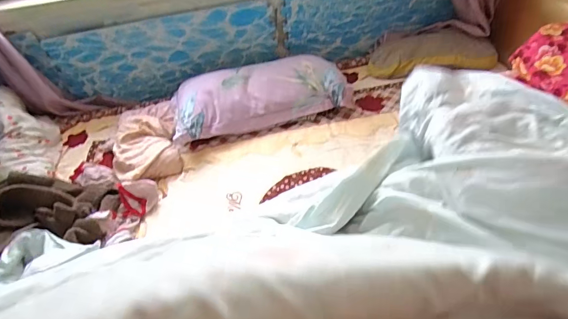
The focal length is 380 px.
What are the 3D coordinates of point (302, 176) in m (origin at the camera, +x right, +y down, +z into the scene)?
(0.063, 0.058, 1.300)

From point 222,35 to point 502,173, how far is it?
139.6cm

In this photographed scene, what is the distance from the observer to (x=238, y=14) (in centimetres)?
169.0

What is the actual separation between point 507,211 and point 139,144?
1268 millimetres

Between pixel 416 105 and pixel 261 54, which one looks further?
pixel 261 54

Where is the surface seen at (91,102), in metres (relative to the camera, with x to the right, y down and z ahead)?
(-0.953, -0.280, 1.875)

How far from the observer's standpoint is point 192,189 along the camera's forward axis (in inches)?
53.26

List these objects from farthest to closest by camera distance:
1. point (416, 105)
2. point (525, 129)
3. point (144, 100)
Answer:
point (144, 100), point (416, 105), point (525, 129)

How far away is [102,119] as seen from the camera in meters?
1.75

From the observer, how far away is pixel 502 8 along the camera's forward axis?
1.58 metres

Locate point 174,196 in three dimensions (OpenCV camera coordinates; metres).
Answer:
(-0.389, 0.131, 1.334)

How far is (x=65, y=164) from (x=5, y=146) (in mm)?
226

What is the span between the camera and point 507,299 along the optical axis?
0.41 metres

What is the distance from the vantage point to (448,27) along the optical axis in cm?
171.3

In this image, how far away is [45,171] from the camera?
1.45 meters

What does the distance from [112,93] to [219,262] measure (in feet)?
5.71

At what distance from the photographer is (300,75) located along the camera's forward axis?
1569 millimetres

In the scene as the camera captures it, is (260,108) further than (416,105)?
Yes

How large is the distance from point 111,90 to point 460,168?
5.539ft

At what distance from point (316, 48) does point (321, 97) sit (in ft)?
1.46

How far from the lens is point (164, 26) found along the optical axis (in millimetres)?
1702

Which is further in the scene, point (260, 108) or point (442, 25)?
point (442, 25)

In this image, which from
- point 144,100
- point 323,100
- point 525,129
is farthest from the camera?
point 144,100
